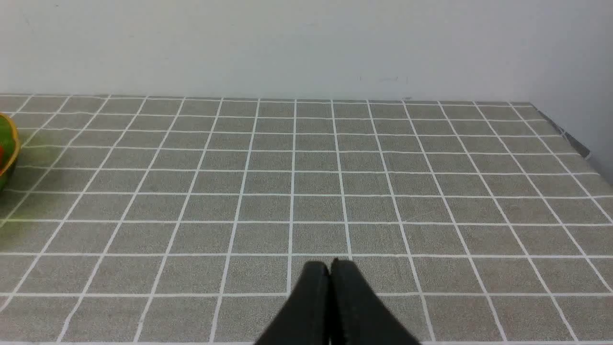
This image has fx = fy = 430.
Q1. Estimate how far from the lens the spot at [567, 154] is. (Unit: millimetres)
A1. 460 millimetres

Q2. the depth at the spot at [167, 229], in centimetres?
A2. 34.6 centimetres

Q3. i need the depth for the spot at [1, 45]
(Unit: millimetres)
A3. 498 millimetres

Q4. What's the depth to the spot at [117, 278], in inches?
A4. 12.0 inches

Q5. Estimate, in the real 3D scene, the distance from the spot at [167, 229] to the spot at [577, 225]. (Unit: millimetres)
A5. 340 millimetres

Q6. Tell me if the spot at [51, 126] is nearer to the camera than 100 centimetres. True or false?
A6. true

